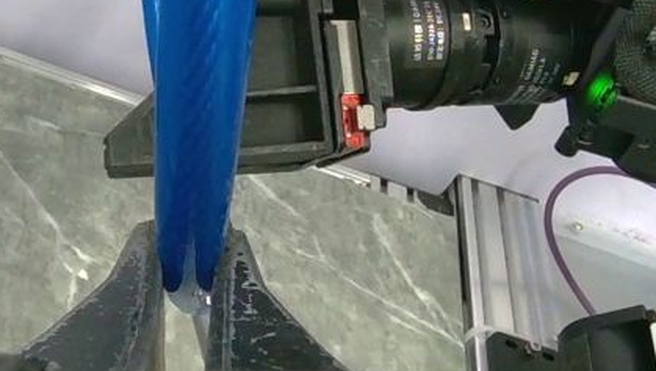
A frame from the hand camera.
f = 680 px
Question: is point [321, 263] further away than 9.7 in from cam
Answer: Yes.

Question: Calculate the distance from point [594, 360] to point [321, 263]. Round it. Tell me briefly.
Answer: Roughly 9 in.

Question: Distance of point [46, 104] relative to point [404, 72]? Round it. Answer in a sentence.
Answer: It's about 17 in.

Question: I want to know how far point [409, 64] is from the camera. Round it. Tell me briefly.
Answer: About 11 in from the camera.

